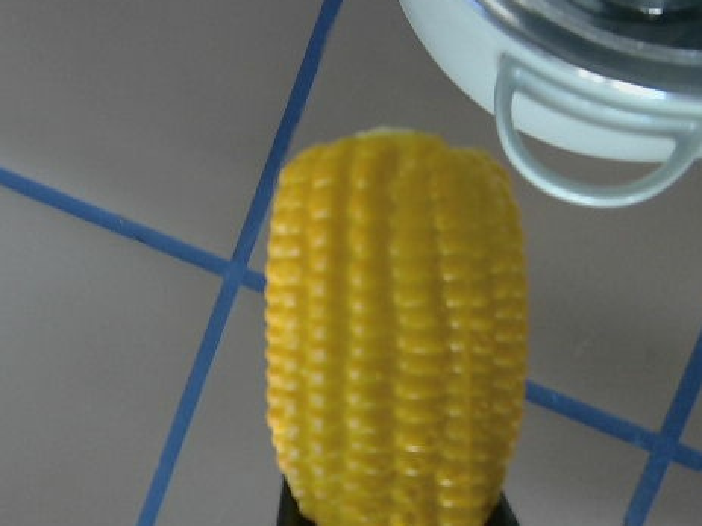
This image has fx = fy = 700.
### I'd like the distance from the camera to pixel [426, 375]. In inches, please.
5.1 inches

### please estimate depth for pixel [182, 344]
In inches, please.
15.1 inches

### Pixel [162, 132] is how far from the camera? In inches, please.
15.1 inches

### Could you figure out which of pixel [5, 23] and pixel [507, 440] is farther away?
pixel [5, 23]

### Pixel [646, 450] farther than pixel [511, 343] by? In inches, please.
8.6 inches

